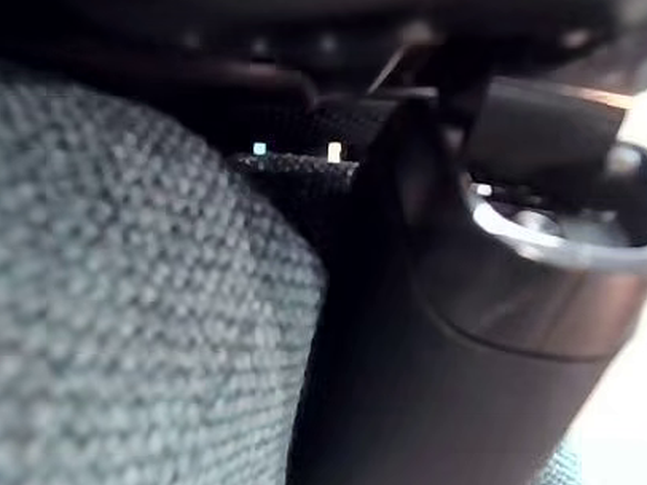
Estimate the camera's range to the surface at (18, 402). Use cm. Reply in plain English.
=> The surface at (18, 402) is at a depth of 3.9 cm.
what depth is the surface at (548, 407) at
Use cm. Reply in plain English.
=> The estimated depth of the surface at (548, 407) from the camera is 5.9 cm.
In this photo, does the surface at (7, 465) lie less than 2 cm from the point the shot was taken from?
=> no
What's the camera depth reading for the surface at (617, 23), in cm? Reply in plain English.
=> The camera sees the surface at (617, 23) at a depth of 5.3 cm.
